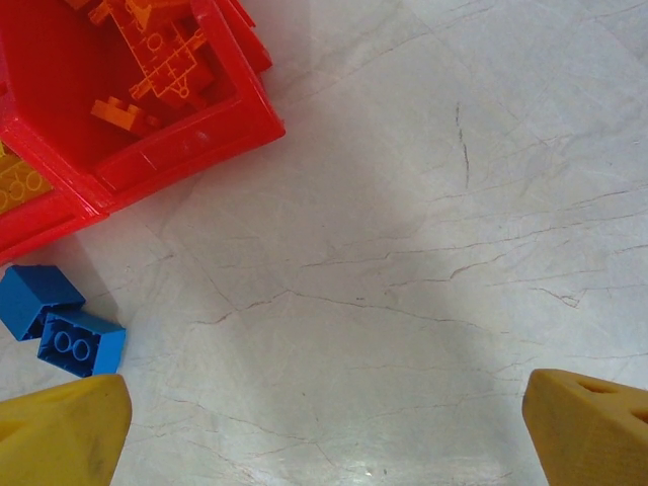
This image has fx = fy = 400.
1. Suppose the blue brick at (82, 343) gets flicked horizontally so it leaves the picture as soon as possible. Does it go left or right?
Left
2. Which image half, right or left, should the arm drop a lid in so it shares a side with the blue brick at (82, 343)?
Left
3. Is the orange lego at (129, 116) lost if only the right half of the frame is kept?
Yes
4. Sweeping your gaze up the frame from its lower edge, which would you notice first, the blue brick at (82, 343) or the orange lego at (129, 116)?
The blue brick
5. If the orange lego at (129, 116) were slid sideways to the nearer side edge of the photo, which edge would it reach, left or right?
Left
